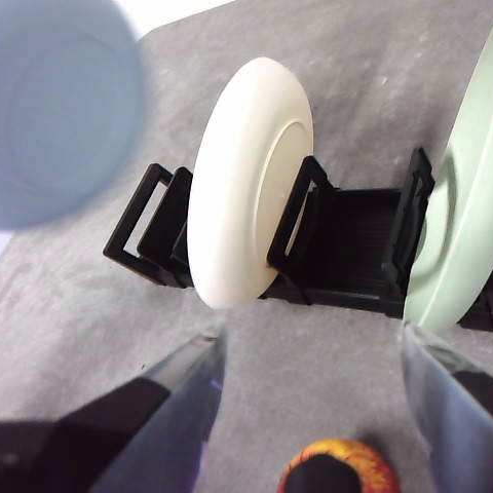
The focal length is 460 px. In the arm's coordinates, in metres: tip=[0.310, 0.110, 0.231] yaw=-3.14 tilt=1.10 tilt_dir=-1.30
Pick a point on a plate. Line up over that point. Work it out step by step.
Plate: at (258, 139)
Where the gripper would land: (473, 482)
Gap right in the image ≈ -0.064 m
Gap up in the image ≈ 0.172 m
Image right, in the arm's axes = (cos(yaw), sin(yaw)) = (cos(-3.14), sin(-3.14)) = (-1.000, -0.002)
Image up, in the arm's axes = (-sin(yaw), cos(yaw)) = (0.002, -1.000)
Move = gap right × image right + gap up × image up = -0.064 × (-1.000, -0.002) + 0.172 × (0.002, -1.000) = (0.064, -0.172) m
Goal = tip + move = (0.310, 0.110) + (0.064, -0.172) = (0.374, -0.062) m
Length of the move = √(0.064² + (-0.172)²) = 0.184 m
Lined up before the move (within 0.02 m)? 0.184 ≥ 0.02, so no
